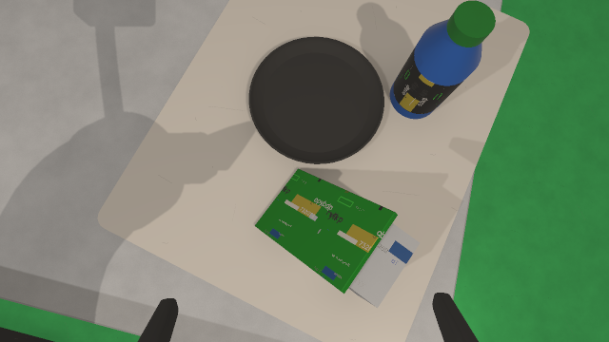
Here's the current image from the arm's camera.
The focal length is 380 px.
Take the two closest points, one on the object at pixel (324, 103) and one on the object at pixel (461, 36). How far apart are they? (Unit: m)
roughly 0.009 m
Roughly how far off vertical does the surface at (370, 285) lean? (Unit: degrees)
roughly 90°
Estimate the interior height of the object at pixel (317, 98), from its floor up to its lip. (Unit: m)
roughly 0.008 m
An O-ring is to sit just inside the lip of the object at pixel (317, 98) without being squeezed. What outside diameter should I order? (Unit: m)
roughly 0.135 m
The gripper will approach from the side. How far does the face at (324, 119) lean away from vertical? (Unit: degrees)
roughly 90°
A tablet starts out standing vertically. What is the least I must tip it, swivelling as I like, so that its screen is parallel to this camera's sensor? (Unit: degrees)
roughly 78°
